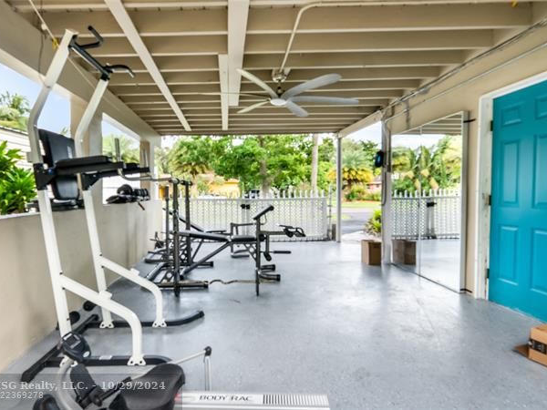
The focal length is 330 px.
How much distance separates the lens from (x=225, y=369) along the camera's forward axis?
2.33 m

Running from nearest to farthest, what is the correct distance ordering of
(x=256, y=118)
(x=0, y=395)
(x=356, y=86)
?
1. (x=0, y=395)
2. (x=356, y=86)
3. (x=256, y=118)

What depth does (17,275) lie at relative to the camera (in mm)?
2372

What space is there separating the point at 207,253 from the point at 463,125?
499 centimetres

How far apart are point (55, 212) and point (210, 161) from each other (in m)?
10.6

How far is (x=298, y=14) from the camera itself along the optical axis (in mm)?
2740

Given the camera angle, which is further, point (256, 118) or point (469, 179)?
point (256, 118)

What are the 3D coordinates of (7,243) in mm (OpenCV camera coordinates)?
(-1984, 289, 2272)

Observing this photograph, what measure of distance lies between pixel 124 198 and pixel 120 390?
286 centimetres

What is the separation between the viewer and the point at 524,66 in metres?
3.47

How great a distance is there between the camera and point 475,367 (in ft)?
8.26

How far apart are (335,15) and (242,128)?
500cm

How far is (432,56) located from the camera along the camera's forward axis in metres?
4.08

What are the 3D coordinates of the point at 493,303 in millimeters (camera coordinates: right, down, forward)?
(2432, 1105, 3953)

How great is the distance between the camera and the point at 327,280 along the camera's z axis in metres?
4.89

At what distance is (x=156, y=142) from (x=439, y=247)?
6.44 meters

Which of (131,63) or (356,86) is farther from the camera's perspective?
(356,86)

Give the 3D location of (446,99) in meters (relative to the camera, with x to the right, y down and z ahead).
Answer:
(2.28, -1.41, 4.67)

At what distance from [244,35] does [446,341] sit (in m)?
3.21

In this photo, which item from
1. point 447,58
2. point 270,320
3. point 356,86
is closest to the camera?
point 270,320

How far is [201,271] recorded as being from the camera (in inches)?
209

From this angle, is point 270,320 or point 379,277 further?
point 379,277

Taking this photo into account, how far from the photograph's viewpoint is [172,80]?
4325 millimetres
